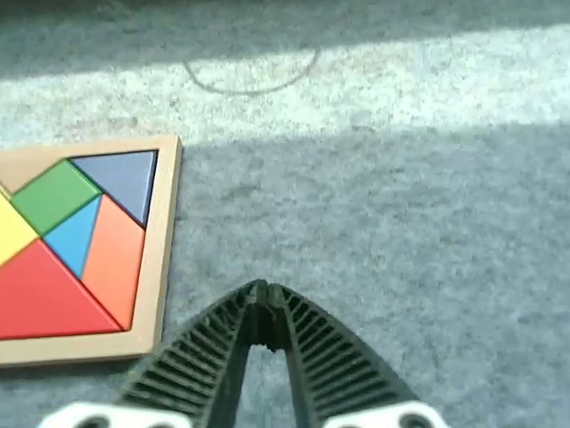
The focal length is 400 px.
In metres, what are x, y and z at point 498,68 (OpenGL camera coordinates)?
(0.124, 0.089, -0.247)

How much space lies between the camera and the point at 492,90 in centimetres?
23.7

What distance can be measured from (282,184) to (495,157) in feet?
0.366

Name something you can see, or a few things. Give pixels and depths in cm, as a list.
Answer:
- tray [161,268]: 18.1 cm

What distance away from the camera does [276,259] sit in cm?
18.8

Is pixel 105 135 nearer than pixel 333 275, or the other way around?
pixel 333 275

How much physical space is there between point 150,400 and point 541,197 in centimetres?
19.3

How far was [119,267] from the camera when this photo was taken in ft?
0.597

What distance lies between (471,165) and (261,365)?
14.3 cm

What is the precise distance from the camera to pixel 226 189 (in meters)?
0.212

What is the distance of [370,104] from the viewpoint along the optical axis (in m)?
0.237

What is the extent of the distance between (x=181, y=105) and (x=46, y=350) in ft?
0.500

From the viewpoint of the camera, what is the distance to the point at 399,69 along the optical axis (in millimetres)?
252

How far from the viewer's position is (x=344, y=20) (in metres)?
0.285

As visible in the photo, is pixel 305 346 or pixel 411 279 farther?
pixel 411 279

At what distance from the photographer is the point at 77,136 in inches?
9.48

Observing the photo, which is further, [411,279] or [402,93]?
[402,93]

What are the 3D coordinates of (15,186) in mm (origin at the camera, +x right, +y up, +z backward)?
(-146, 14, -210)
